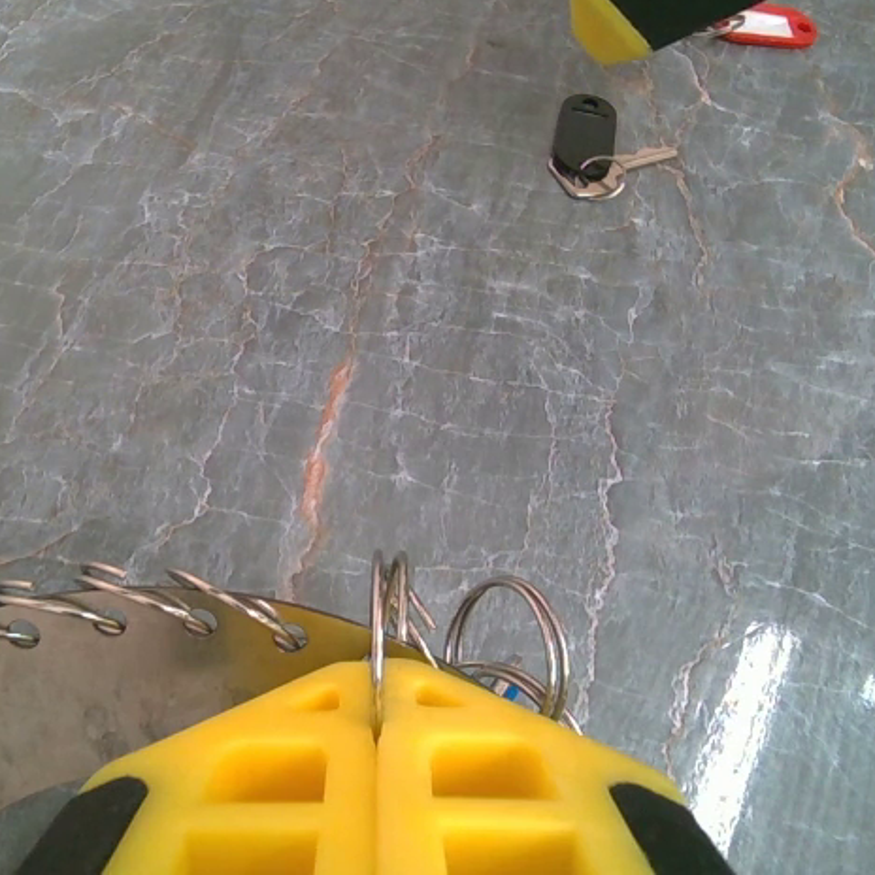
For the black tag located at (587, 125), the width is 2.2 centimeters.
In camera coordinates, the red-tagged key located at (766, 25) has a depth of 32.6 centimeters.
